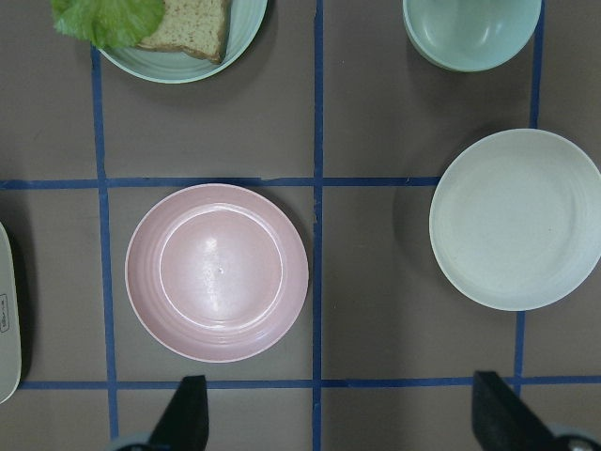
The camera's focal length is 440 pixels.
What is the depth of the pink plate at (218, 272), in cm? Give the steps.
Real span ≈ 20.3 cm
Opposite edges: (125, 272), (307, 272)
Span in the image = 307 - 125 = 182 px
Depth = focal length · real span / span in the image = 440 · 20.3 / 182 = 49.1 cm
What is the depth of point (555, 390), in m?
0.53
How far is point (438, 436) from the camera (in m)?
0.53
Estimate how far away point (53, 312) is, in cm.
50.3
